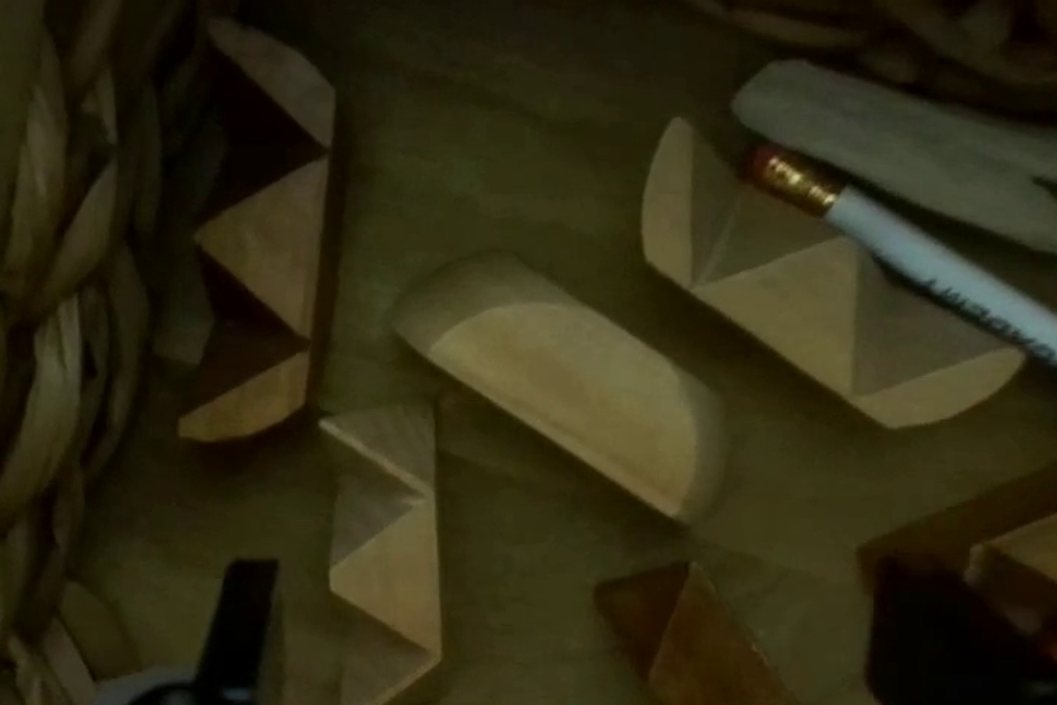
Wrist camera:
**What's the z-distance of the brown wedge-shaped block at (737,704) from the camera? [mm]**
Depth: 209mm.

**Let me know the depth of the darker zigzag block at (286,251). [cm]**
20cm or so.

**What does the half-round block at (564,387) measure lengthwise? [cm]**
Maybe 7cm.

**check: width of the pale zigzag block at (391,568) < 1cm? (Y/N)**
N

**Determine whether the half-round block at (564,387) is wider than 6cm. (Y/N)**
N

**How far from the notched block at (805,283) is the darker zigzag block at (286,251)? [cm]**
Estimated: 9cm.

